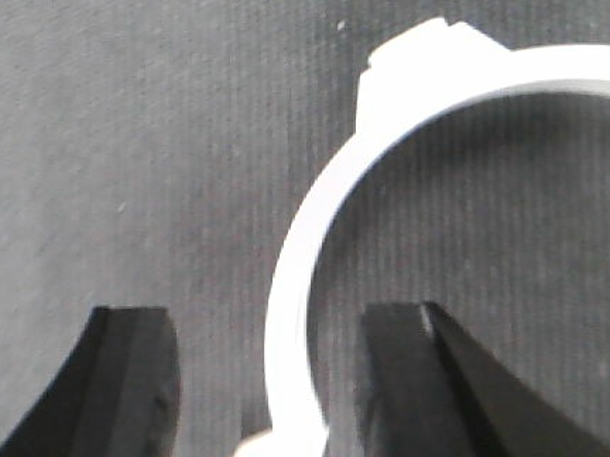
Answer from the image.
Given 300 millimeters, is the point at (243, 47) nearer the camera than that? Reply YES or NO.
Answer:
YES
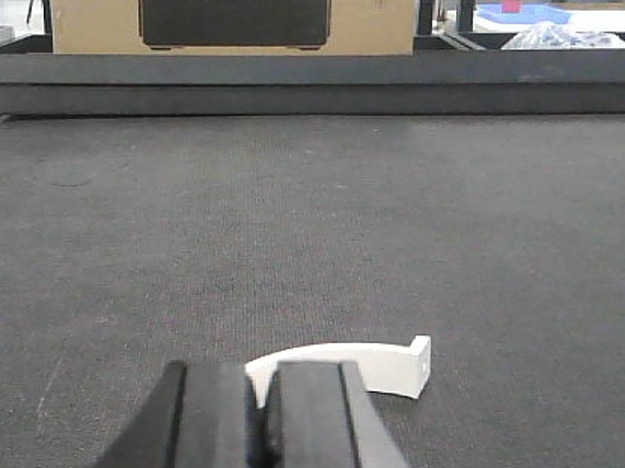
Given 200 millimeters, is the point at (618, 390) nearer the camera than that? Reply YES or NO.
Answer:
NO
